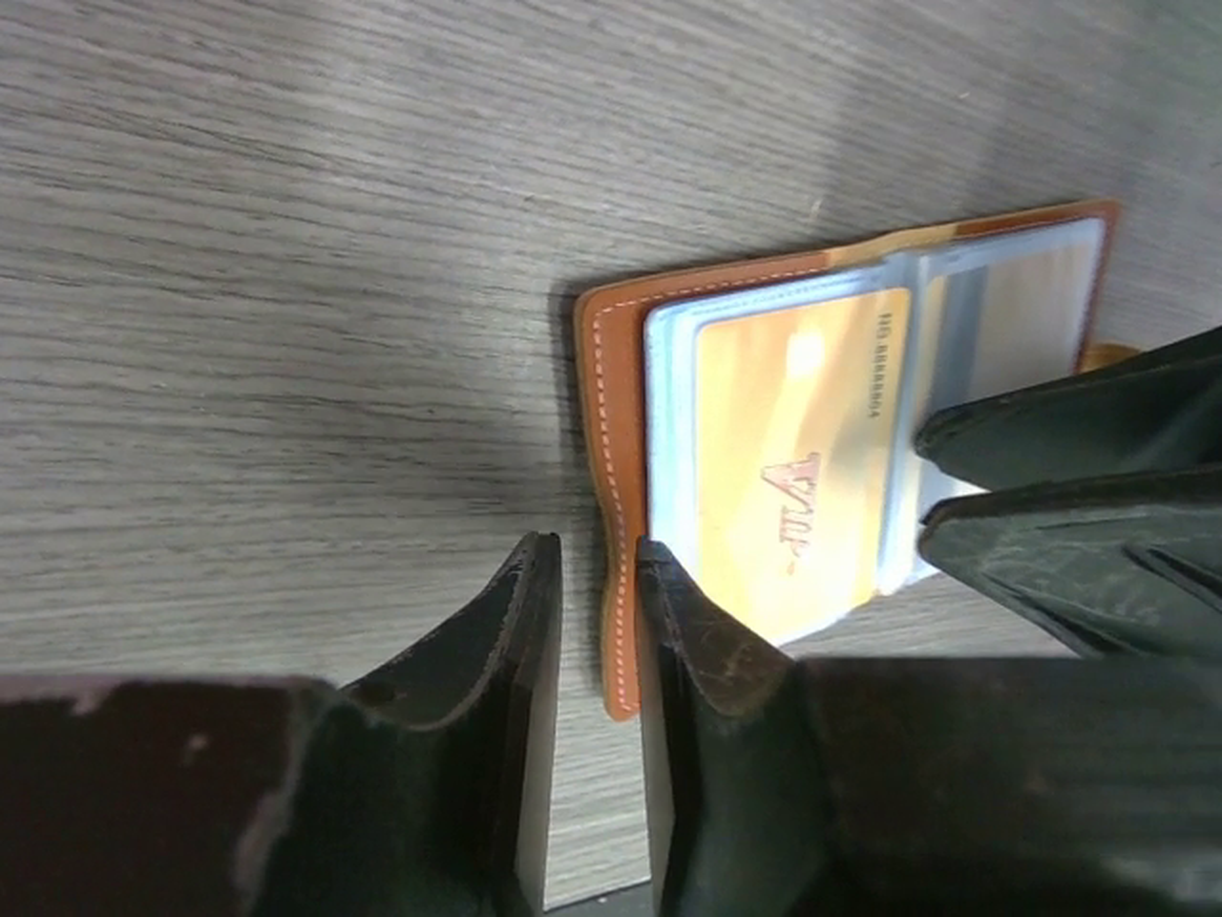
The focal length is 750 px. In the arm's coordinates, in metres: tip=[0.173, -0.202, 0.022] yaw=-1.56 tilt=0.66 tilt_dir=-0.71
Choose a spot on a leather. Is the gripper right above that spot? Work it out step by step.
Leather: pixel (613, 310)
Where the gripper would land: (568, 527)
Offset right in the image ≈ 0.007 m
Offset up in the image ≈ 0.047 m
Image right, in the arm's axes = (cos(yaw), sin(yaw)) = (cos(-1.56), sin(-1.56)) = (0.011, -1.000)
Image up, in the arm's axes = (-sin(yaw), cos(yaw)) = (1.000, 0.011)
Move = offset right × image right + offset up × image up = 0.007 × (0.011, -1.000) + 0.047 × (1.000, 0.011) = (0.047, -0.006) m
Target = tip + move = (0.173, -0.202) + (0.047, -0.006) = (0.220, -0.208) m
Length of the move = √(0.047² + (-0.006)²) = 0.047 m
Lined up (within 0.02 m)? 0.047 ≥ 0.02, so no
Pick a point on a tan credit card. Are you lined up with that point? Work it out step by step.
Tan credit card: pixel (795, 383)
Where the gripper would land: (568, 527)
Offset right in the image ≈ 0.048 m
Offset up in the image ≈ 0.028 m
Image right, in the arm's axes = (cos(yaw), sin(yaw)) = (cos(-1.56), sin(-1.56)) = (0.011, -1.000)
Image up, in the arm's axes = (-sin(yaw), cos(yaw)) = (1.000, 0.011)
Move = offset right × image right + offset up × image up = 0.048 × (0.011, -1.000) + 0.028 × (1.000, 0.011) = (0.029, -0.048) m
Target = tip + move = (0.173, -0.202) + (0.029, -0.048) = (0.202, -0.250) m
Length of the move = √(0.029² + (-0.048)²) = 0.056 m
Lined up (within 0.02 m)? 0.056 ≥ 0.02, so no
